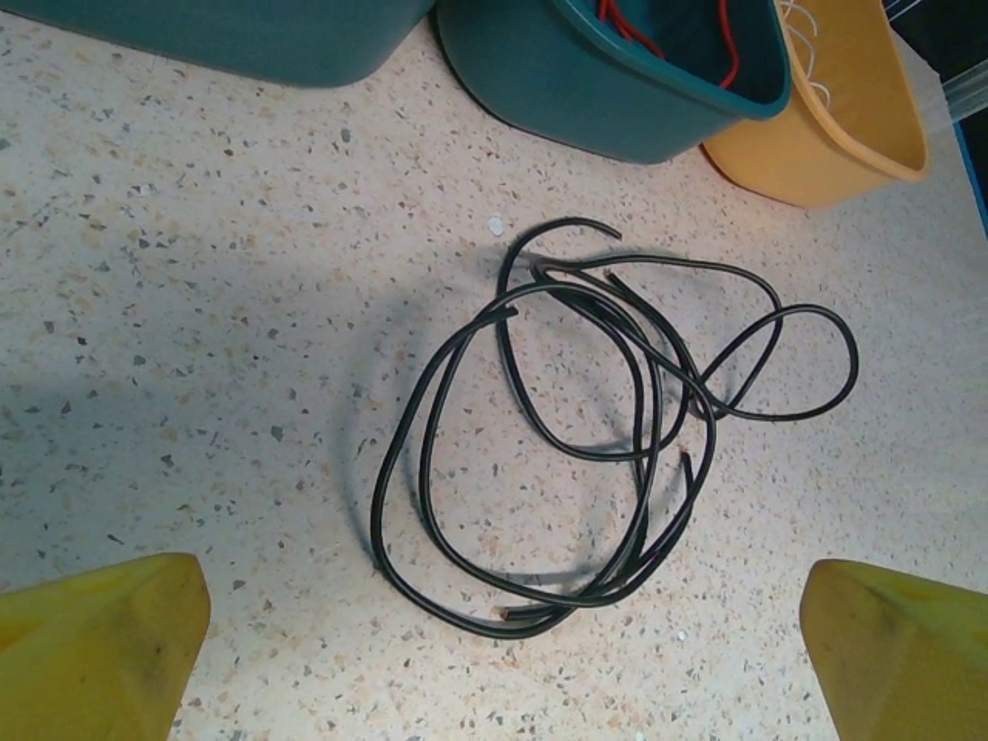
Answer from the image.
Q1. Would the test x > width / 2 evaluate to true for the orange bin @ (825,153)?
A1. yes

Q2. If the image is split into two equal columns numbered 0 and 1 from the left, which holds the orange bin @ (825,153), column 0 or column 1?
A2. column 1

